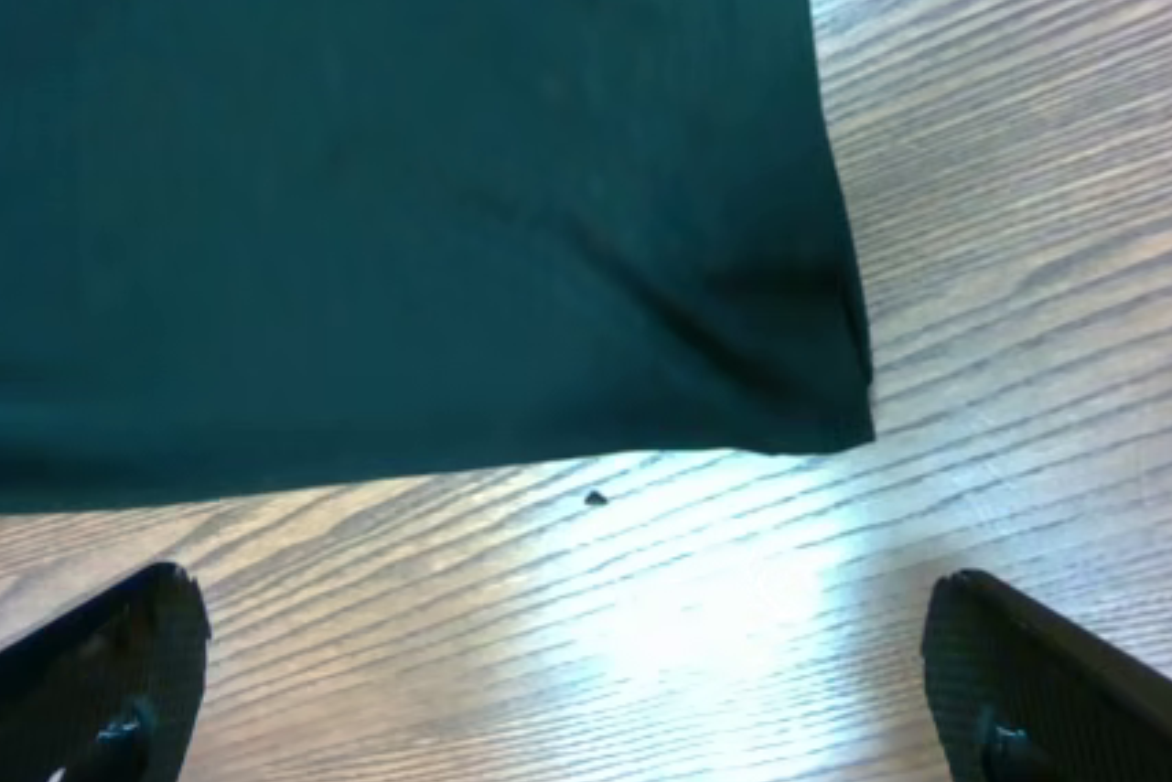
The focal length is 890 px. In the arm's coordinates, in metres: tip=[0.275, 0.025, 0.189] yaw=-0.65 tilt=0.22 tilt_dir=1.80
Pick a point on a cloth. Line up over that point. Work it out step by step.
Cloth: pixel (262, 157)
Where the gripper would land: (672, 223)
Error right in the image ≈ -0.140 m
Error up in the image ≈ 0.017 m
Image right, in the arm's axes = (cos(yaw), sin(yaw)) = (cos(-0.65), sin(-0.65)) = (0.796, -0.605)
Image up, in the arm's axes = (-sin(yaw), cos(yaw)) = (0.605, 0.796)
Move = error right × image right + error up × image up = -0.140 × (0.796, -0.605) + 0.017 × (0.605, 0.796) = (-0.101, 0.098) m
New position = tip + move = (0.275, 0.025) + (-0.101, 0.098) = (0.174, 0.123) m
Length of the move = √((-0.101)² + 0.098²) = 0.141 m
Lined up before moving (within 0.02 m)? 0.141 ≥ 0.02, so no
